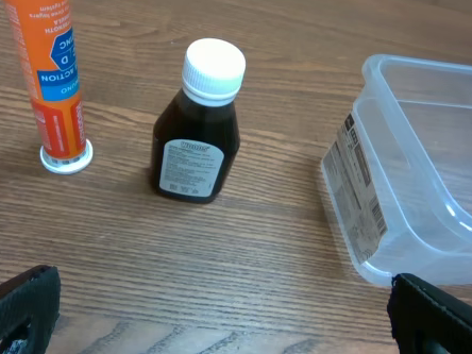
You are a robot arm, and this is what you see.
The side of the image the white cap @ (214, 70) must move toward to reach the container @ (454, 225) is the right.
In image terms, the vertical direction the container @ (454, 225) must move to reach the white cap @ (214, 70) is up.
